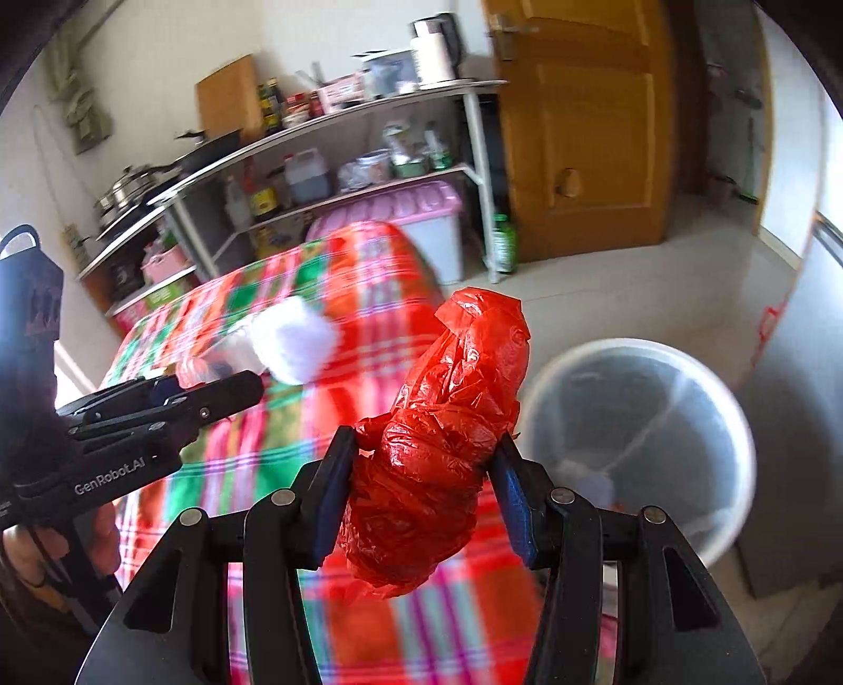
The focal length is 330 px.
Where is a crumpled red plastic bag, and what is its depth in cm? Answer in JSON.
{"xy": [448, 443], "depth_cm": 9.7}
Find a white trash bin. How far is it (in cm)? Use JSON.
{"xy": [640, 448], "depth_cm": 32.1}
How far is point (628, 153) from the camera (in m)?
0.889
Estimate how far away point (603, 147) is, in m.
0.886
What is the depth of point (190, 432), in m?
0.108
